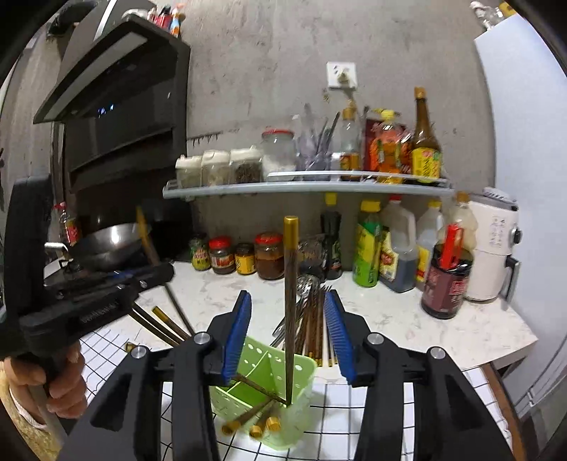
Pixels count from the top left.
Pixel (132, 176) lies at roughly 67.1 cm from the camera.
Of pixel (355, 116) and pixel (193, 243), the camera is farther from pixel (193, 243).
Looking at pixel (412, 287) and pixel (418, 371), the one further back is pixel (412, 287).
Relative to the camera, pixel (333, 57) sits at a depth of 46.8 cm.
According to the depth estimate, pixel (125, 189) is 69.7 cm from the camera.
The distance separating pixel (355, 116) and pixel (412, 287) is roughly 49.7 cm.
